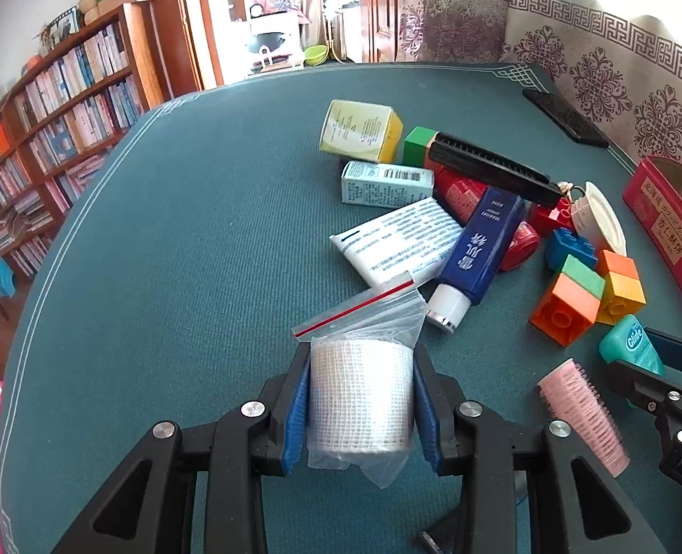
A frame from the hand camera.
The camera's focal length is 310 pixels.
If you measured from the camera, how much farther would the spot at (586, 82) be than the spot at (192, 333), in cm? Around 19.6 cm, I think.
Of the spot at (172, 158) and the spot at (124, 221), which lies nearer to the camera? The spot at (124, 221) is the nearer one.
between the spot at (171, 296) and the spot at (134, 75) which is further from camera the spot at (134, 75)
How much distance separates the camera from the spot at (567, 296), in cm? Looks like 12.3 cm.
